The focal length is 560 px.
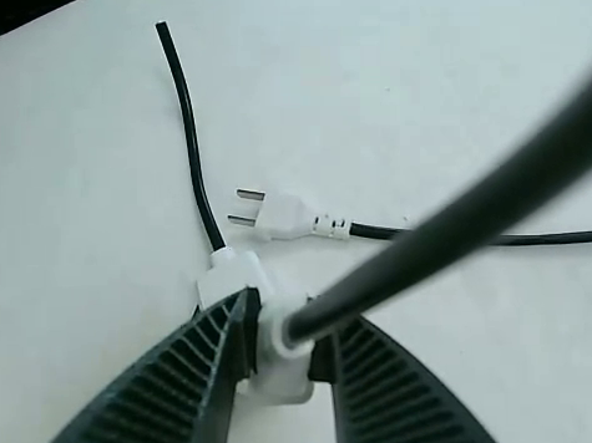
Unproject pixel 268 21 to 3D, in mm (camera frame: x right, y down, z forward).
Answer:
(-14, -99, 279)

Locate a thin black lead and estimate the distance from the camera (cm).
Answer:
(186, 127), 26.4 cm

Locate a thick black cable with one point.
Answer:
(487,207)

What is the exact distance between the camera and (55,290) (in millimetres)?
260

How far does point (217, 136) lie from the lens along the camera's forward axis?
264 mm

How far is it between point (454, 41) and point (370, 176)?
0.233 ft

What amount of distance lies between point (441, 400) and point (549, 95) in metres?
0.170

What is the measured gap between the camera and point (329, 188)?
23.5 centimetres

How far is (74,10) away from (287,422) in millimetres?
264

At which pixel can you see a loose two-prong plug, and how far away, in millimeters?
[282, 217], 218 millimeters

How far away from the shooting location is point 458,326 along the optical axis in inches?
7.96

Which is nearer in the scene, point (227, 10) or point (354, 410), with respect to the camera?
point (354, 410)

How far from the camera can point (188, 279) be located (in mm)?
241

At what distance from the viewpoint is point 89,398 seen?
235 millimetres

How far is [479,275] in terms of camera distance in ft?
0.677

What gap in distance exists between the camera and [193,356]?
4.22 inches

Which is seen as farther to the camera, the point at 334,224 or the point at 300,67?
the point at 300,67

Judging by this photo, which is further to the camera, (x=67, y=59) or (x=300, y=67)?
(x=67, y=59)

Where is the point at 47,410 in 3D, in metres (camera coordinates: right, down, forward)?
(-0.104, 0.079, 0.238)
